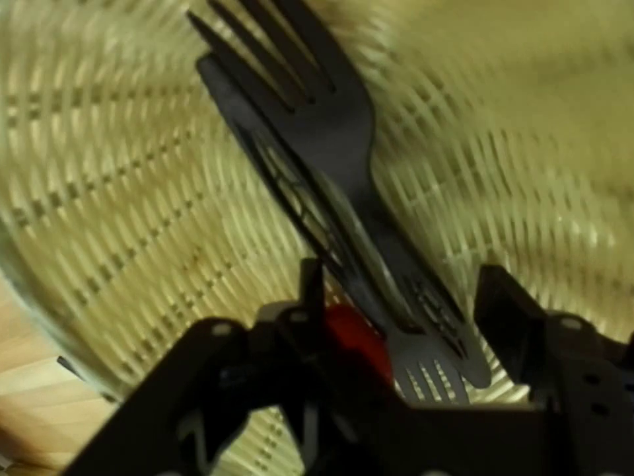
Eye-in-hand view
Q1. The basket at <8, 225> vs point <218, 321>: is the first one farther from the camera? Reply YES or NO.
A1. YES

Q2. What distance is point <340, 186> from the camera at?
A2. ~14.8 cm

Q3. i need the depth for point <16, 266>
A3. ~14.3 cm

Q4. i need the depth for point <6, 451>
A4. ~62.2 cm

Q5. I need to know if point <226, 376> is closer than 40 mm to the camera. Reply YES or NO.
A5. NO

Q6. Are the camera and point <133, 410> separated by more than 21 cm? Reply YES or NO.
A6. NO

